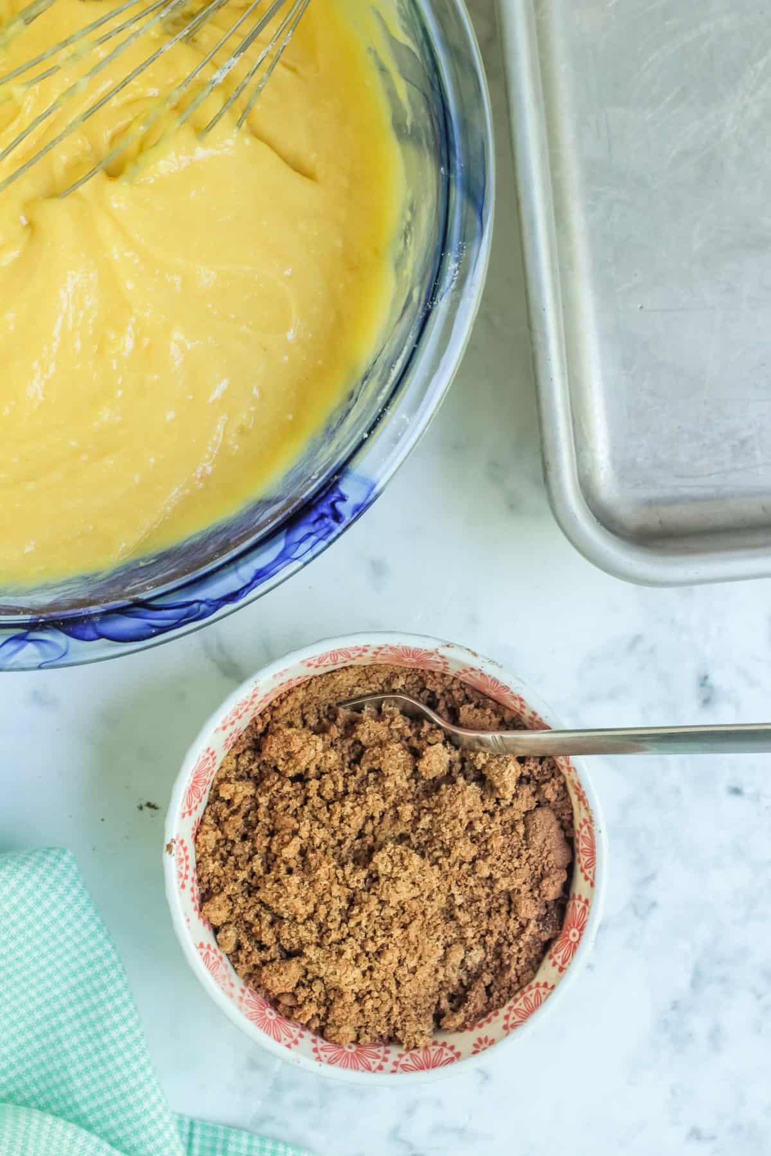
| measured depth of the white ceramic bowl @ column 254, row 1005 | 45.7 cm. |
| depth of the bowl rim @ column 173, row 829 | 44.9 cm. |
| the point at column 146, row 230 observed depth | 42.1 cm. |
| depth reading for the point at column 635, row 395 | 47.1 cm. |
| the point at column 188, row 867 distance from viewpoint | 45.6 cm. |
| the point at column 214, row 87 distance to camera | 41.9 cm. |
